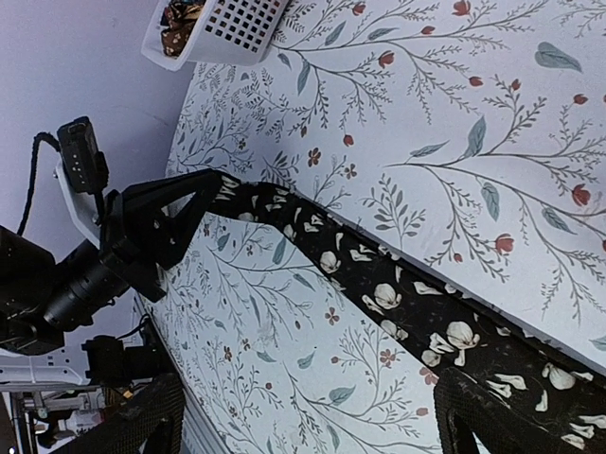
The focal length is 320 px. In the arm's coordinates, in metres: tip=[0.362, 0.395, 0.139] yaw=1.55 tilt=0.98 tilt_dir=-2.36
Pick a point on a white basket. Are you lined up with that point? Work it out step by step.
White basket: at (232, 32)
Going straight down, the gripper lands at: (449, 334)
Gap right in the picture ≈ -0.164 m
Gap up in the picture ≈ 0.293 m
Picture right, in the arm's axes = (cos(yaw), sin(yaw)) = (cos(1.55), sin(1.55)) = (0.021, 1.000)
Picture up, in the arm's axes = (-sin(yaw), cos(yaw)) = (-1.000, 0.021)
Move = gap right × picture right + gap up × picture up = -0.164 × (0.021, 1.000) + 0.293 × (-1.000, 0.021) = (-0.296, -0.158) m
New position = tip + move = (0.362, 0.395) + (-0.296, -0.158) = (0.066, 0.237) m
Length of the move = √((-0.296)² + (-0.158)²) = 0.336 m
Lined up (within 0.02 m)? 0.336 ≥ 0.02, so no
